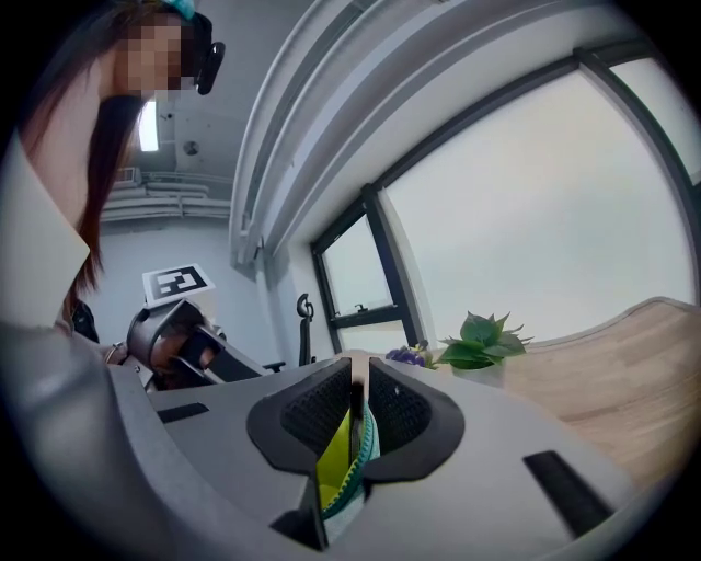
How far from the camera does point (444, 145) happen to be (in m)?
0.736

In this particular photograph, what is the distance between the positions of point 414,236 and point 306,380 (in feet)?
3.363

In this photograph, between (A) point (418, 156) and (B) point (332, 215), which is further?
(B) point (332, 215)

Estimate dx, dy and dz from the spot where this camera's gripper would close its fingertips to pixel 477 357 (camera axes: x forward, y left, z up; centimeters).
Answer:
(10.0, -18.9, -6.7)

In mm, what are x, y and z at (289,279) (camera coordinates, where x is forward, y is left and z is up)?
(1618, 694, -8)

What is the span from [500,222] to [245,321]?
2.635m

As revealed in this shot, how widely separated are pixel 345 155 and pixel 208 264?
7.340 feet

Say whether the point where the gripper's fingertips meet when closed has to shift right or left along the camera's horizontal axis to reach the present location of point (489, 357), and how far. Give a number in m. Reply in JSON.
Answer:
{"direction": "right", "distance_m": 0.198}

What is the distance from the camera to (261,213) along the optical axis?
4.282ft

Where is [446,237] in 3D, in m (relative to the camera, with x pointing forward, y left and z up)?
(0.831, -0.486, 0.230)

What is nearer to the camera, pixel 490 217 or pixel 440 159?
pixel 490 217

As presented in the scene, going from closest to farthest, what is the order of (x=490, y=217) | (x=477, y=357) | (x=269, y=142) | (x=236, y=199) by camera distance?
1. (x=477, y=357)
2. (x=490, y=217)
3. (x=236, y=199)
4. (x=269, y=142)

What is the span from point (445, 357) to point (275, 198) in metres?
1.470

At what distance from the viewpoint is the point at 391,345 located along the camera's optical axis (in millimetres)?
1103

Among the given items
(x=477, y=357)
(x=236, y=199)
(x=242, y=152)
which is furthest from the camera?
(x=236, y=199)

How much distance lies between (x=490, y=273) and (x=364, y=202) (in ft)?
2.988

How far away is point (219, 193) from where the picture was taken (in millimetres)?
1883

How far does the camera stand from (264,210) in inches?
50.52

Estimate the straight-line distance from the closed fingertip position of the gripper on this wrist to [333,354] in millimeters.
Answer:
1608

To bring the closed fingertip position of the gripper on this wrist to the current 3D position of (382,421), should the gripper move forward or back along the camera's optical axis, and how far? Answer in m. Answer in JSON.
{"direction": "back", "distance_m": 0.023}

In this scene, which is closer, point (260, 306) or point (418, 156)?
point (418, 156)

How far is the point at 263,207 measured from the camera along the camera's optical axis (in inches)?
48.98

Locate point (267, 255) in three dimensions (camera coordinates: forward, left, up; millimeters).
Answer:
(2082, 1224, 319)

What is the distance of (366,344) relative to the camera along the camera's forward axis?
51.42 inches

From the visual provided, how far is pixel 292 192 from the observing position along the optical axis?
123.6 cm

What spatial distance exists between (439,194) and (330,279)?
3.964 feet

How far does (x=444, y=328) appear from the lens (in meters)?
0.883
